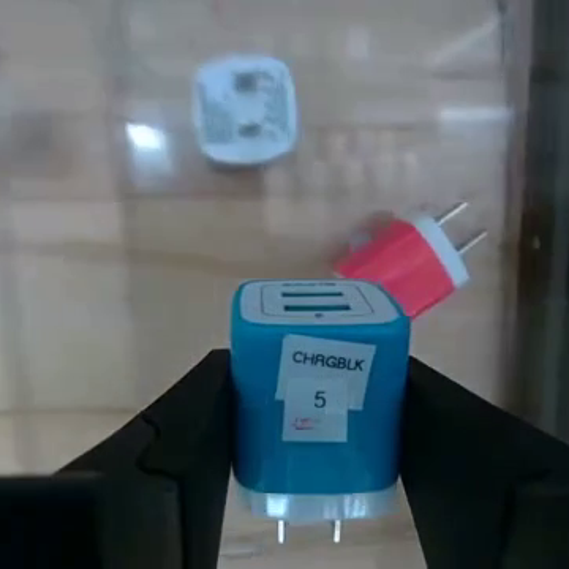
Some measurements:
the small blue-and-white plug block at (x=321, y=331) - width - 0.028 meters
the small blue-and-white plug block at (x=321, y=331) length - 0.044 meters
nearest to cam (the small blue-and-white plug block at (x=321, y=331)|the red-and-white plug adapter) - the small blue-and-white plug block
